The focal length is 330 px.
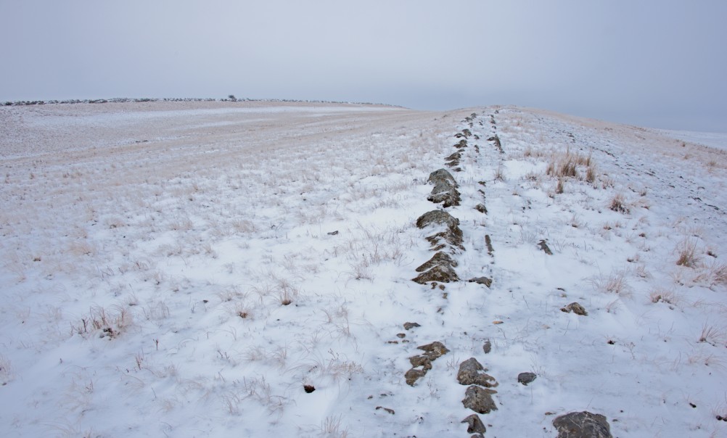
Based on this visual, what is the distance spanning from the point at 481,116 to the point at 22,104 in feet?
208

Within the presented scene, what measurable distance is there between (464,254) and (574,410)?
2795 millimetres

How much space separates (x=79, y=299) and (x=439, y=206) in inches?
262

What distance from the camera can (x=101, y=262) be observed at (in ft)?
21.4

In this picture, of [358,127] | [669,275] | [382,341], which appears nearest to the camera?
[382,341]

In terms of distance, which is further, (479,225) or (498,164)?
(498,164)

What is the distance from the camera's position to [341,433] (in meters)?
2.63

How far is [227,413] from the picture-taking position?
2943 millimetres

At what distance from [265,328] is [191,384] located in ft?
3.27

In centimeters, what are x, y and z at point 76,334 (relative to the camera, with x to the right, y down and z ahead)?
(-376, 151, 430)

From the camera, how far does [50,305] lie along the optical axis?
5094 mm

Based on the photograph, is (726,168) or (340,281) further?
(726,168)

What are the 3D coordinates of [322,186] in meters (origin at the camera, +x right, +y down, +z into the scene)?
(-1.32, -1.04, 10.59)

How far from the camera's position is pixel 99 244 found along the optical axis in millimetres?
7570

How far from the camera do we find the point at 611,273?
440 cm

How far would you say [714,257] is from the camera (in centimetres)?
512

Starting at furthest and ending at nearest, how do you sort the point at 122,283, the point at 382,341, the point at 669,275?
the point at 122,283 → the point at 669,275 → the point at 382,341

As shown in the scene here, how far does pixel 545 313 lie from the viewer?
3.90 metres

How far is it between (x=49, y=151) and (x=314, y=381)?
36175mm

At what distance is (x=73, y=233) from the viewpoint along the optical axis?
27.7 ft

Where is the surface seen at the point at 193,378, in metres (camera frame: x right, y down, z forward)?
(-1.76, 1.65, 3.40)

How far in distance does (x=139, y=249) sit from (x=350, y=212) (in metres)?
4.71

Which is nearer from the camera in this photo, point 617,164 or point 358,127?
point 617,164
